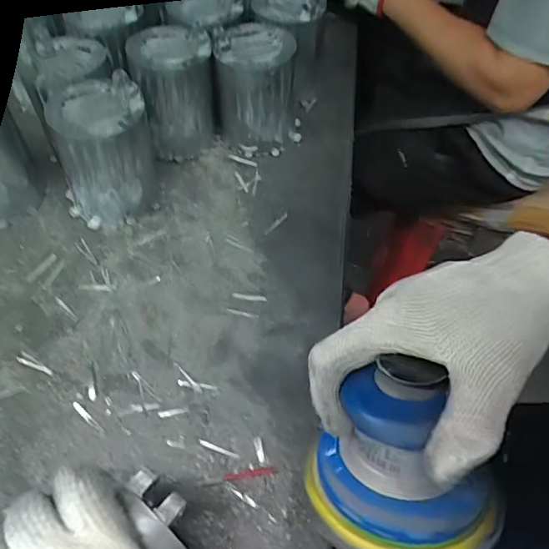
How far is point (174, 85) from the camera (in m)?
0.504
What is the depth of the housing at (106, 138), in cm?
48.8
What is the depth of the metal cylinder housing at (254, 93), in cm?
55.4
